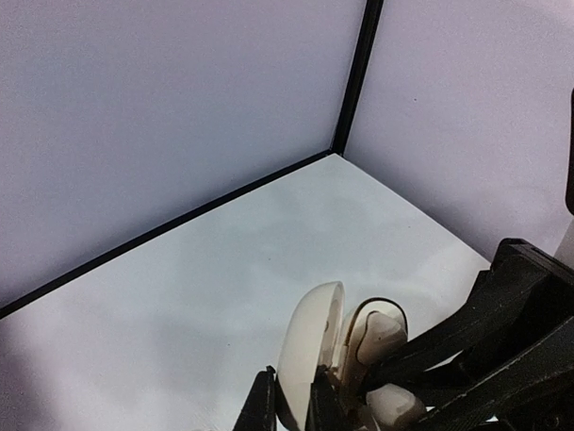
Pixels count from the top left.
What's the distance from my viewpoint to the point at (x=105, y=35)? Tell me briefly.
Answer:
That's 34.3 centimetres.
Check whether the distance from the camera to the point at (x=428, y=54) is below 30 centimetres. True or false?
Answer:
False
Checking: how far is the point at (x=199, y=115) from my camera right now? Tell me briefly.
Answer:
54.9 centimetres, roughly.
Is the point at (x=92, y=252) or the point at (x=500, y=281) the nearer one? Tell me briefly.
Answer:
The nearer one is the point at (x=500, y=281).
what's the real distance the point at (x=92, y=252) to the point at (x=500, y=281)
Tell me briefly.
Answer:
Looks like 63.2 centimetres.
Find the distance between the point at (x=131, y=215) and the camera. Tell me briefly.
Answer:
Close to 56.7 centimetres.
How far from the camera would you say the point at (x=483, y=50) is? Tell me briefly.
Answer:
Close to 53.6 centimetres.
